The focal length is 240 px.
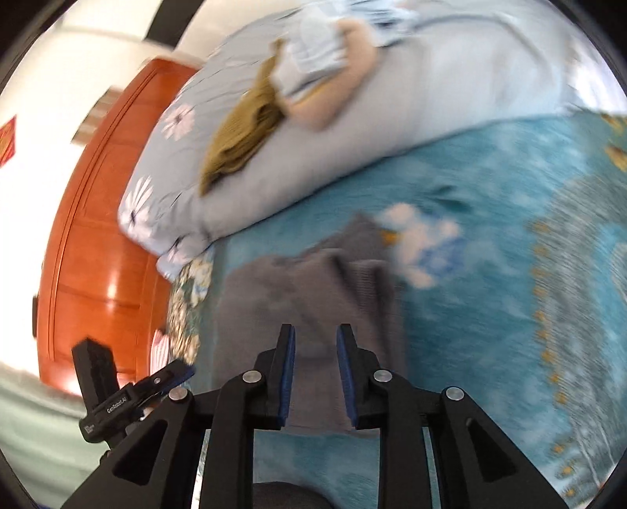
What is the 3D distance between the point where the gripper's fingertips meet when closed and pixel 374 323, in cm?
5.5

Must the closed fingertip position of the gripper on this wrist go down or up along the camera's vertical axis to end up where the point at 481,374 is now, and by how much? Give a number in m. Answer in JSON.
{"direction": "down", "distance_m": 0.036}

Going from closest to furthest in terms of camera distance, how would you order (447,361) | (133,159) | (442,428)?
(442,428) < (447,361) < (133,159)

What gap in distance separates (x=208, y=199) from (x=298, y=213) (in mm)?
212

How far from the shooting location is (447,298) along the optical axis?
0.16 metres

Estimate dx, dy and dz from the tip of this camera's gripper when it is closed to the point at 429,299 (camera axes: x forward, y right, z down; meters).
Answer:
(0.040, 0.089, -0.013)

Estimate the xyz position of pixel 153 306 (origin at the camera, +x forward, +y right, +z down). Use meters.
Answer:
(0.767, -0.608, 0.142)

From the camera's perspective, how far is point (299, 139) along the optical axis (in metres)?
0.28

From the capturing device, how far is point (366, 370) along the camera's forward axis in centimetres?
8.3

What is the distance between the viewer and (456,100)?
13.8 cm

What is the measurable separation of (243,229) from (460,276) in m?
0.38

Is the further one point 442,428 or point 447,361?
point 447,361

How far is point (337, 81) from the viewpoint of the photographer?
0.20m

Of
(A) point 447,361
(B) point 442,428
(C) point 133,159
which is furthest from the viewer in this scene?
(C) point 133,159

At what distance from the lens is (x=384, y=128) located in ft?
0.62

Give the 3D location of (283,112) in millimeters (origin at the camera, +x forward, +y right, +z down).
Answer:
(326, -47, -253)

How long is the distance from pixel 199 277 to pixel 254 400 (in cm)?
58.5

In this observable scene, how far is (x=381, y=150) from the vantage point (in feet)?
0.69

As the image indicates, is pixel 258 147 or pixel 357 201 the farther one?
pixel 258 147

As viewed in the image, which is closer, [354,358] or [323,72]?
[354,358]

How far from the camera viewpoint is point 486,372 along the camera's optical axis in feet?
0.40

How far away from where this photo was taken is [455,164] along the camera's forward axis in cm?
16.7

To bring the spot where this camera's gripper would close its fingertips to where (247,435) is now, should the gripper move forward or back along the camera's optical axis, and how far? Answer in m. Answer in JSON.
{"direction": "back", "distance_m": 0.076}

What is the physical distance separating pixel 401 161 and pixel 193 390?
0.63 metres

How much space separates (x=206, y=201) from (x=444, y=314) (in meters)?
0.43

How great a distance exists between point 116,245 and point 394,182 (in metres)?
0.92

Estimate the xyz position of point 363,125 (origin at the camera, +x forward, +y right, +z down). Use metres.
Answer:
(0.203, 0.049, -0.141)
